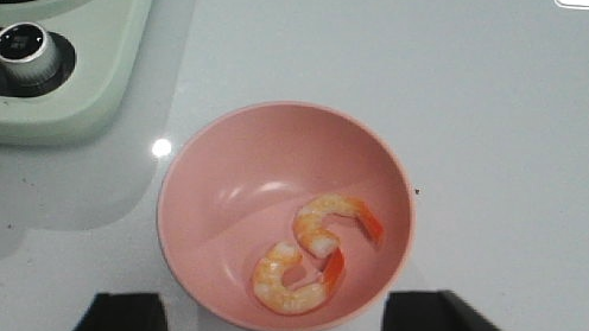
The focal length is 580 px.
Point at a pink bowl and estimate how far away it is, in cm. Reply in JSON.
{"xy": [236, 185], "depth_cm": 35.3}
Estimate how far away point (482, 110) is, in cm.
40.2
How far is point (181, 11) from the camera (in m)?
0.455
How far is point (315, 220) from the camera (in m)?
0.349
